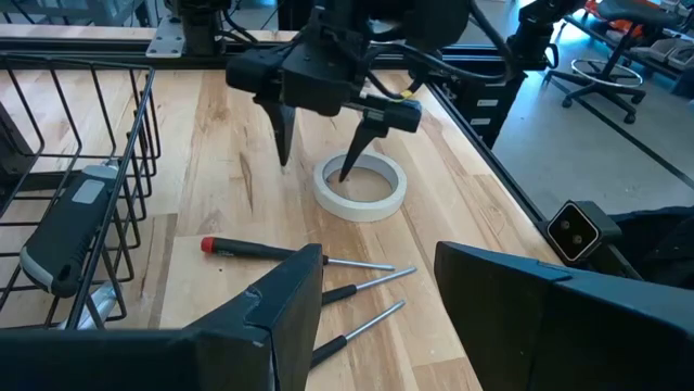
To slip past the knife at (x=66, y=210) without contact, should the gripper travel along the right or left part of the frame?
right
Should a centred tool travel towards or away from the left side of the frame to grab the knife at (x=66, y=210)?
towards
